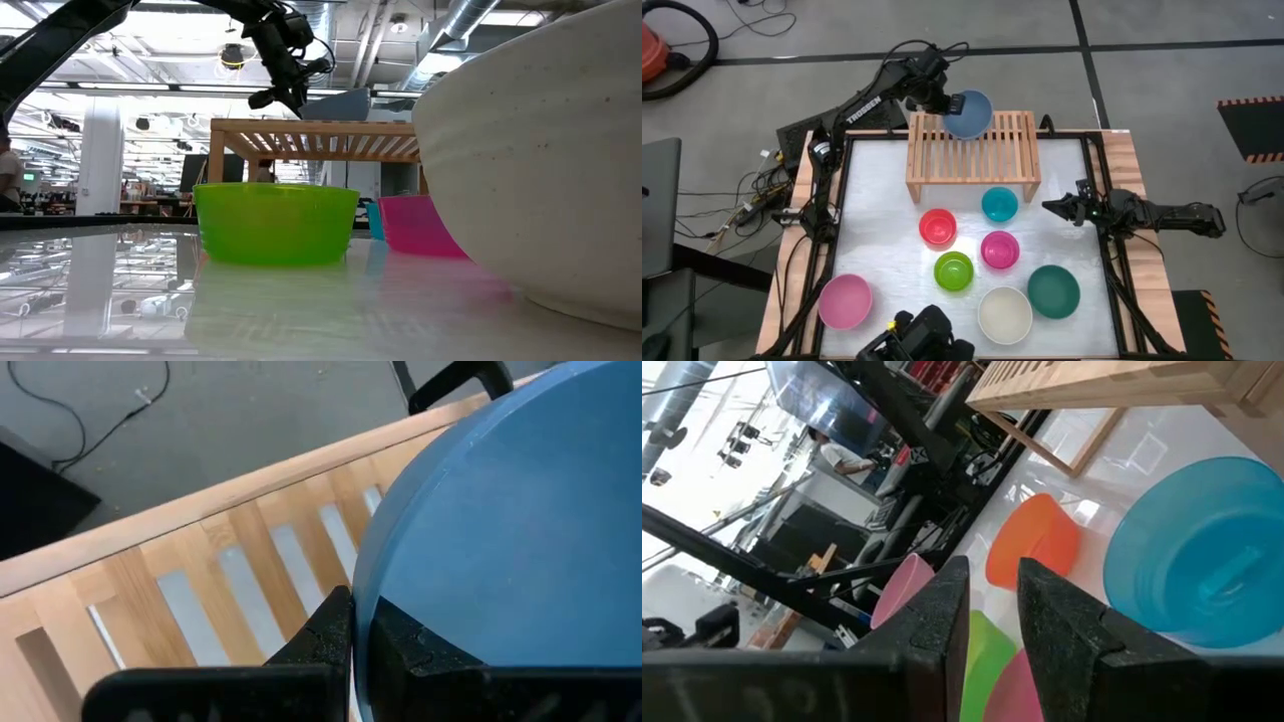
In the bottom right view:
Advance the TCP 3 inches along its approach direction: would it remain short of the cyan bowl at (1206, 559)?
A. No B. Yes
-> B
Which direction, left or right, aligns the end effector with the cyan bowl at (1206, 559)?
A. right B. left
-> A
